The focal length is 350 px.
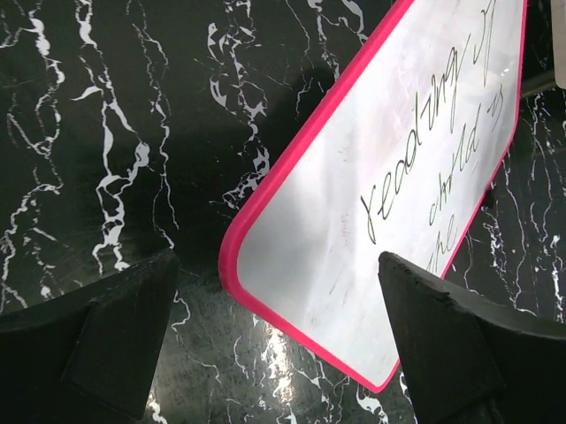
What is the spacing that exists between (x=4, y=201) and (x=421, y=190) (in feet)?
1.025

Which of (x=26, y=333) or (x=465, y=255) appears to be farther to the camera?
(x=465, y=255)

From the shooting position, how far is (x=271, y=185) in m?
0.140

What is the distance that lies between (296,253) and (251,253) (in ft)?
0.097

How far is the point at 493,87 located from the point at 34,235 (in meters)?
0.405

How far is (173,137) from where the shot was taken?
11.91 inches

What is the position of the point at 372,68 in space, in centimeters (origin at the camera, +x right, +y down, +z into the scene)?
(4.3, -7.1, 16.5)

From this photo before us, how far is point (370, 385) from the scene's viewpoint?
29.6cm

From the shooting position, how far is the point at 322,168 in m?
0.159

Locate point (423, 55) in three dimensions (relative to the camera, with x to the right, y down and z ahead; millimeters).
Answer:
(80, -92, 197)

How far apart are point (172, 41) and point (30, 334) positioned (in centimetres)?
30.4

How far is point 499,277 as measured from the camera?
428mm

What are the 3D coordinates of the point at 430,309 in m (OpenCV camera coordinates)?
(0.042, 0.027, 0.099)

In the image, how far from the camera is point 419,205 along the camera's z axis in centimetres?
25.8

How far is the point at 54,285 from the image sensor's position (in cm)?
26.7

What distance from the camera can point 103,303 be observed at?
0.090 metres

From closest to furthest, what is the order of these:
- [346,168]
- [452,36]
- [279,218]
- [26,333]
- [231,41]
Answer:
1. [26,333]
2. [279,218]
3. [346,168]
4. [452,36]
5. [231,41]

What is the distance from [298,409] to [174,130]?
0.287 m

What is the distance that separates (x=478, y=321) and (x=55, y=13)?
35.6 cm

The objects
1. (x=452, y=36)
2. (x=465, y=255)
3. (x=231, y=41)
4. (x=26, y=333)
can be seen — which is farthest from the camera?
(x=465, y=255)

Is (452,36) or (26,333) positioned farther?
(452,36)

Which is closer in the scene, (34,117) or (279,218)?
(279,218)

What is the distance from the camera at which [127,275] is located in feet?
0.374
